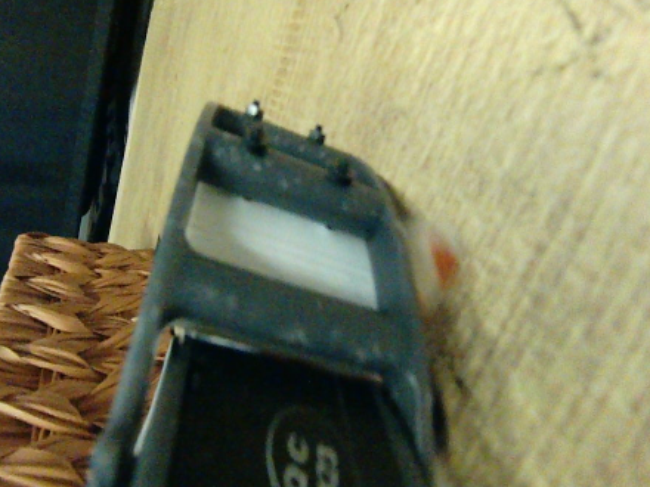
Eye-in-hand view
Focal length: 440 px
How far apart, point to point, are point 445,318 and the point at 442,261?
0.8 cm

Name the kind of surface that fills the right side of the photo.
A light, wood-look surface

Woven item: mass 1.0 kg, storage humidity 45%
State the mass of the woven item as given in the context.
1.0 kg

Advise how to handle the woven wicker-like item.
Grip it gently by a firm edge so the woven strands don't get crushed or snagged.

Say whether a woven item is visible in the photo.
Yes, it is.

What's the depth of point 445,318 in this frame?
7.3 cm

